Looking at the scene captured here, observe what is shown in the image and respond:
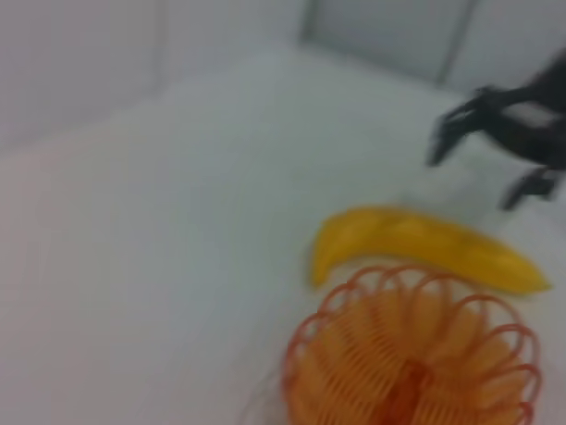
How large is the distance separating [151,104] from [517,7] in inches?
22.21

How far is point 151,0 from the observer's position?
62.4cm

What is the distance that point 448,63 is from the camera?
92.9 centimetres

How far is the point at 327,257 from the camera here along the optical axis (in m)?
0.431

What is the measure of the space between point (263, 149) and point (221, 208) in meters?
0.139

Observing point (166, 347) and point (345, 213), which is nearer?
point (166, 347)

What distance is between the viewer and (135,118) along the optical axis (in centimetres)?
63.5

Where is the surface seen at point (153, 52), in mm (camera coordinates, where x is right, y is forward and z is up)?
(-152, 661, 187)

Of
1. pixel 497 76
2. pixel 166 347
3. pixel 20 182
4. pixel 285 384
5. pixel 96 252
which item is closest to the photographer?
pixel 285 384

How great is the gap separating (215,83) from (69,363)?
1.679ft

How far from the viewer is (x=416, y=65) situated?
0.955 metres

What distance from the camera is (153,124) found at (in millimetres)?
631

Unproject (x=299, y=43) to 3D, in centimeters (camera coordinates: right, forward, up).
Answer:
(2.9, 102.9, 30.9)

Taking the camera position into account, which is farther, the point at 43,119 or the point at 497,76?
the point at 497,76

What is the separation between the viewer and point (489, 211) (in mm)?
578

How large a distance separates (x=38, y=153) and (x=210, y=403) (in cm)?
32.9

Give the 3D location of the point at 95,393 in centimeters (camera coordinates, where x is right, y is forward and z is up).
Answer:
(-10.5, 32.0, -10.2)

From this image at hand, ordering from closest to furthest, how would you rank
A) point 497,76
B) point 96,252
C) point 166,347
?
point 166,347 → point 96,252 → point 497,76

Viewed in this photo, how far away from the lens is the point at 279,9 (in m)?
0.907

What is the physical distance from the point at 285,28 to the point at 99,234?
24.37 inches

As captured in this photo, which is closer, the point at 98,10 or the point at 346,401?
the point at 346,401

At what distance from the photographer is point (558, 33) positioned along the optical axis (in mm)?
842

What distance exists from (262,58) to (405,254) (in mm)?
539
